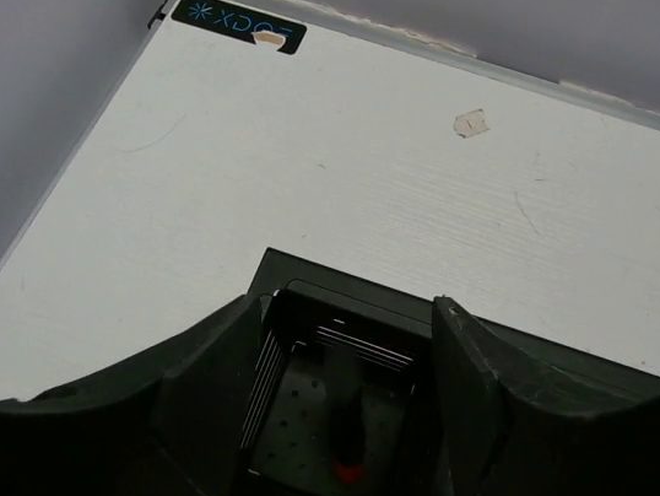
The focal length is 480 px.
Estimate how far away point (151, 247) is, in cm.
32.5
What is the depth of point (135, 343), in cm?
30.1
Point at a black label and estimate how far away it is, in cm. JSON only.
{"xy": [207, 14], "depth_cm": 40.5}
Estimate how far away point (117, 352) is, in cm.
29.8
